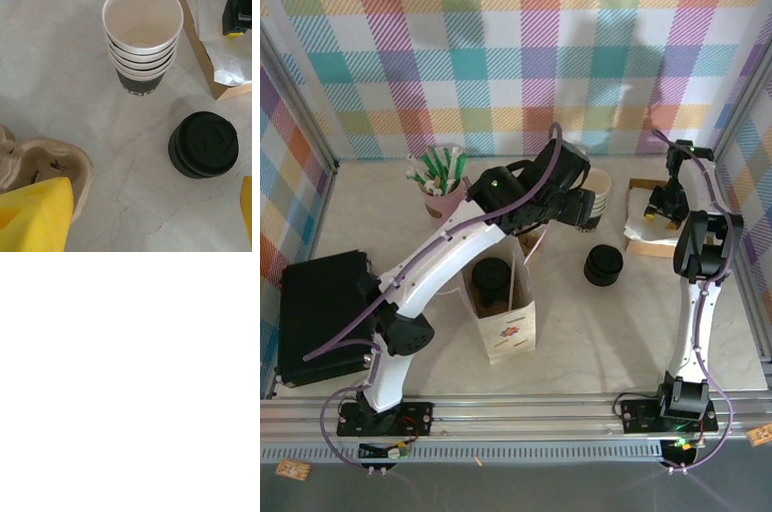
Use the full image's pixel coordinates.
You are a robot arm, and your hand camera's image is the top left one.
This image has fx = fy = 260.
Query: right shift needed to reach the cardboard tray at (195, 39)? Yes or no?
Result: yes
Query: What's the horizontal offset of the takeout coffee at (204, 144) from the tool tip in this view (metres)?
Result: Roughly 0.066 m to the right for the takeout coffee at (204, 144).
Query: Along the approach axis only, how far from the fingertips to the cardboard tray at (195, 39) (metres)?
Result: Approximately 0.377 m.
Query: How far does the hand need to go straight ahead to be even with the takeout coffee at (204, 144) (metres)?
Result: Close to 0.212 m.
